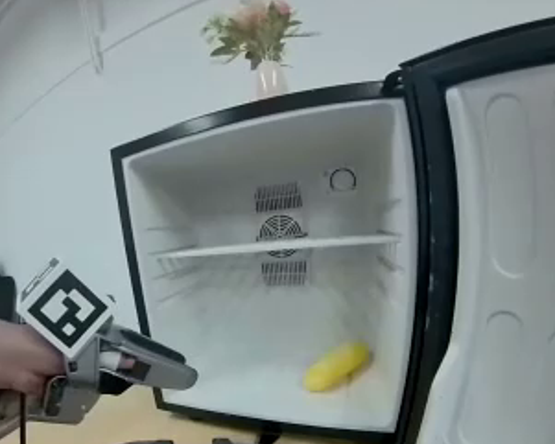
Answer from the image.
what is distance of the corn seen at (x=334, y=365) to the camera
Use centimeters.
43 centimeters
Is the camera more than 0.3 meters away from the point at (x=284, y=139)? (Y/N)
Y
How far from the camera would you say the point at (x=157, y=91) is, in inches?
47 inches
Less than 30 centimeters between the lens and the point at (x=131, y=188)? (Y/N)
N
